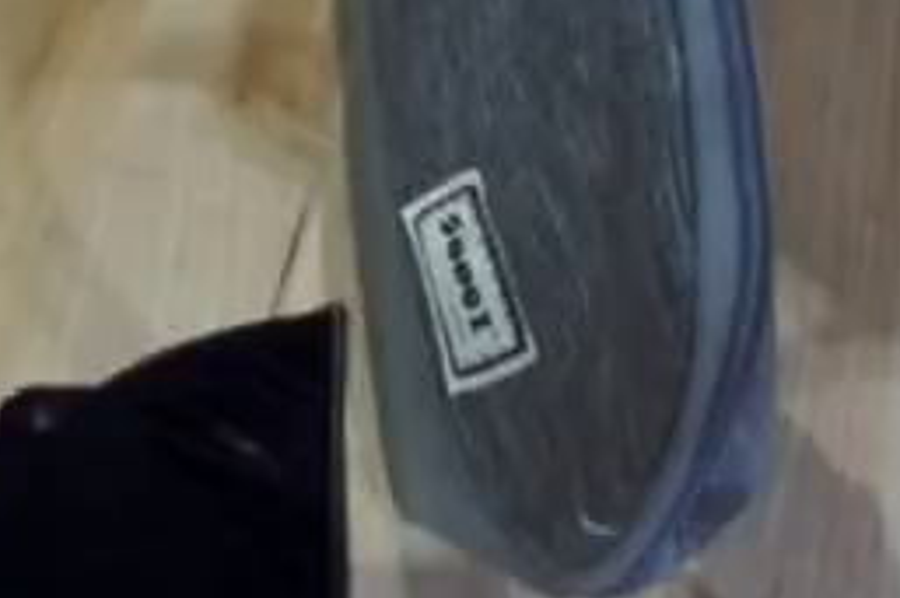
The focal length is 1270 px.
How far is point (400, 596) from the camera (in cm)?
25.0
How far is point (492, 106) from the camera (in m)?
0.229
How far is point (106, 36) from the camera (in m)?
0.286
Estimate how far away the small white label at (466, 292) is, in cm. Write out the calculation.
Actual size ≈ 3.9 cm
Edges: (433, 188), (495, 382)
Size in pixels = √((495 − 433)² + (382 − 188)²) = 204 px
Distance from the camera = focal length × actual size / size in pixels = 1270 × 3.9 / 204 = 24.3 cm
